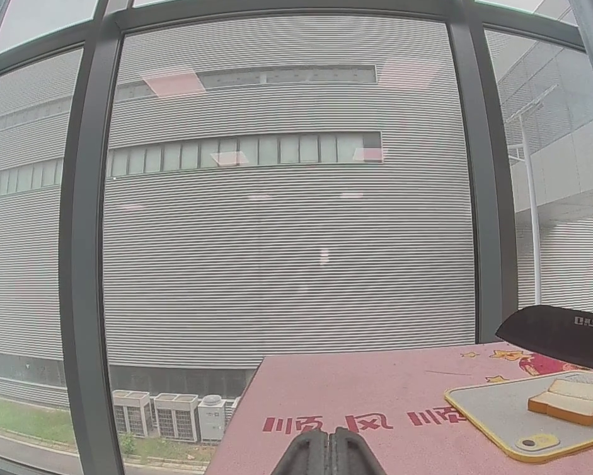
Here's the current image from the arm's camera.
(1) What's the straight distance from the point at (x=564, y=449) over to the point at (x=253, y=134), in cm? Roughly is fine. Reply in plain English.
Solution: Taking depth into account, the point at (x=564, y=449) and the point at (x=253, y=134) are 121 cm apart.
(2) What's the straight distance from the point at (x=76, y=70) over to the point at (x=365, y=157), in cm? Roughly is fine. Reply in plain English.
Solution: Taking depth into account, the point at (x=76, y=70) and the point at (x=365, y=157) are 128 cm apart.
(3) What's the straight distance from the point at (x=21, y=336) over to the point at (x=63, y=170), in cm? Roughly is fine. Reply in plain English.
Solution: Taking depth into account, the point at (x=21, y=336) and the point at (x=63, y=170) are 73 cm apart.
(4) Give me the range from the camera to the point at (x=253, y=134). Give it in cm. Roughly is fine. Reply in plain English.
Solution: The point at (x=253, y=134) is at a depth of 120 cm.
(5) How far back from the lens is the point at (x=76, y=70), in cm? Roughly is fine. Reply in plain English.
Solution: Measured from the camera, the point at (x=76, y=70) is 121 cm away.
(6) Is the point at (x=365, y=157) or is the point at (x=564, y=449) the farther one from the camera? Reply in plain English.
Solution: Between the point at (x=365, y=157) and the point at (x=564, y=449), the more distant from the lens is the point at (x=365, y=157).
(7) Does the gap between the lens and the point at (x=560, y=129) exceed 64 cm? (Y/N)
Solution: Y
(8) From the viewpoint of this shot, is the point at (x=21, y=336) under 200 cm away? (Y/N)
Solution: Y
